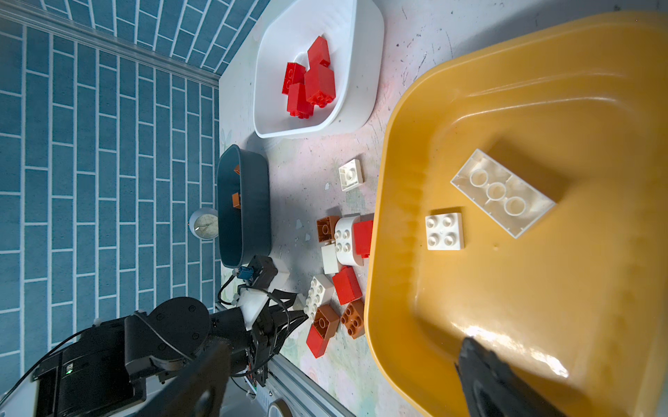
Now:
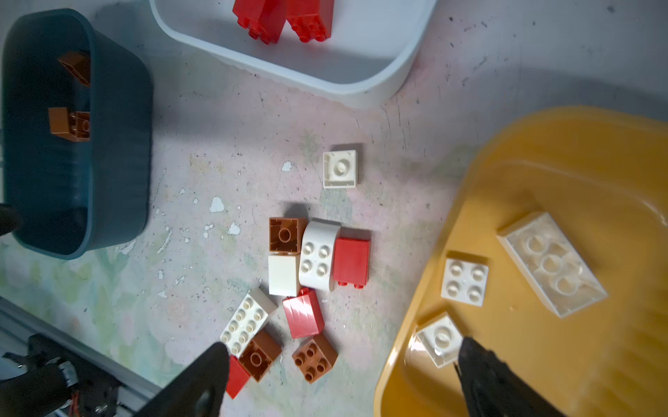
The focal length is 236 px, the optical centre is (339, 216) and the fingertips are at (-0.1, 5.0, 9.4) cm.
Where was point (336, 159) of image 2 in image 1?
[348, 169]
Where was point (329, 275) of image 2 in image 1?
[352, 251]
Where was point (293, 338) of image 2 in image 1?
[341, 305]
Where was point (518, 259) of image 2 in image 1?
[467, 196]
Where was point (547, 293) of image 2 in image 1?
[497, 219]
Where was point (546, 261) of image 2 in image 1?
[493, 190]
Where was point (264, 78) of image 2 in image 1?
[309, 138]
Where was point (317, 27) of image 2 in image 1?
[323, 97]
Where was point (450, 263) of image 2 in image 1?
[427, 219]
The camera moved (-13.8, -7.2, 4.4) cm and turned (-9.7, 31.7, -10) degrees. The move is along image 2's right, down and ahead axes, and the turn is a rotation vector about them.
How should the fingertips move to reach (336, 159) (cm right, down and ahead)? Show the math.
In image 1: (348, 169)
Lens distortion: small
With the camera's turn undone = (348, 169) rotated by (9.7, -31.7, 10) degrees = (217, 104)
Parallax in x = 217 - 336 = -119 px
Pixels from centre = 217 - 339 = -122 px
Depth = (focal length · move right - pixels from centre · move ahead) / parallax = (236 · (-13.8) - (-122) · 4.4) / (-119) = (-3256.8 - (-536.8)) / (-119) = -2720 / (-119) = 22.9 cm
Right of the camera ≈ -0.3 cm
Down from the camera ≈ -5.2 cm
From the fingertips = (right, down, depth) - fingertips = (-0.3, -5.2, 22.9) - (-0.1, 5.0, 9.4) = (-0.2, -10.2, 13.5) cm
Between the fingers? no
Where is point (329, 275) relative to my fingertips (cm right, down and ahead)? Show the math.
In image 1: (352, 251)
Lens distortion: small
With the camera's turn undone = (352, 251) rotated by (9.7, -31.7, 10) degrees = (208, 201)
Parallax in x = 208 - 329 = -121 px
Pixels from centre = 208 - 339 = -131 px
Depth = (focal length · move right - pixels from centre · move ahead) / parallax = (236 · (-13.8) - (-131) · 4.4) / (-121) = (-3256.8 - (-576.4)) / (-121) = -2680.4 / (-121) = 22.2 cm
Right of the camera ≈ -0.9 cm
Down from the camera ≈ 5.2 cm
From the fingertips = (right, down, depth) - fingertips = (-0.9, 5.2, 22.2) - (-0.1, 5.0, 9.4) = (-0.8, 0.2, 12.8) cm
Between the fingers? no
